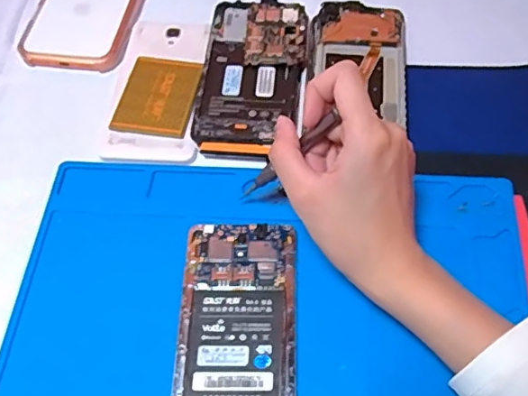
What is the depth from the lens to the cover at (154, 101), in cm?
41.3
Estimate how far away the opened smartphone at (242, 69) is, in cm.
41.4
